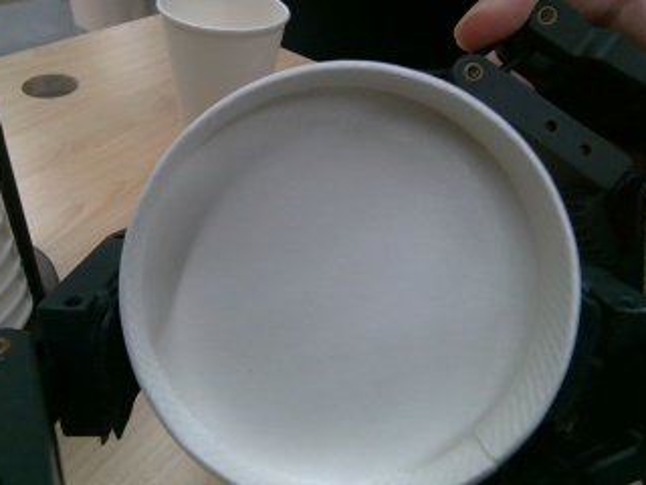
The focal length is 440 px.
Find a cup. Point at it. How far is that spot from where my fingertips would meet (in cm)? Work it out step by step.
Where the fingertips would meet: at (316, 267), depth: about 11.2 cm
Cup: at (225, 33), depth: about 26.8 cm
Forward = object depth - fingertip depth = 26.8 - 11.2 = 15.6 cm
Right of the fingertips: about -4.1 cm
Down from the fingertips: about -13.5 cm
Straight-line distance = sqrt(forward^2 + right^2 + down^2) = sqrt(15.6^2 + (-4.1)^2 + (-13.5)^2) = 21.0 cm
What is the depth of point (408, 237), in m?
0.080
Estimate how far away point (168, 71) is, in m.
0.457
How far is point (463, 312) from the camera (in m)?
0.079
